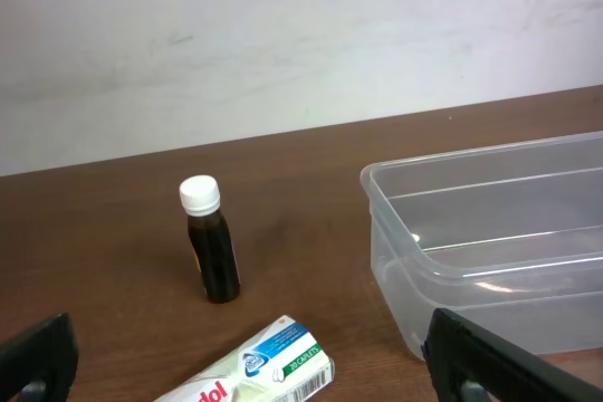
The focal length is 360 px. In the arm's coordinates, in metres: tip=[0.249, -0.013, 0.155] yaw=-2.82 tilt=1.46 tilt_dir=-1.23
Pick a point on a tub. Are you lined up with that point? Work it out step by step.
Tub: pixel (499, 246)
Going straight down, the gripper lands: below the picture
Offset right in the picture ≈ 0.213 m
Offset up in the picture ≈ 0.203 m
Picture right, in the arm's axes = (cos(yaw), sin(yaw)) = (cos(-2.82), sin(-2.82)) = (-0.949, -0.316)
Picture up, in the arm's axes = (-sin(yaw), cos(yaw)) = (0.316, -0.949)
Move = offset right × picture right + offset up × picture up = 0.213 × (-0.949, -0.316) + 0.203 × (0.316, -0.949) = (-0.138, -0.260) m
New position = tip + move = (0.249, -0.013) + (-0.138, -0.260) = (0.111, -0.273) m
Length of the move = √((-0.138)² + (-0.260)²) = 0.294 m
Lined up (within 0.02 m)? 0.294 ≥ 0.02, so no
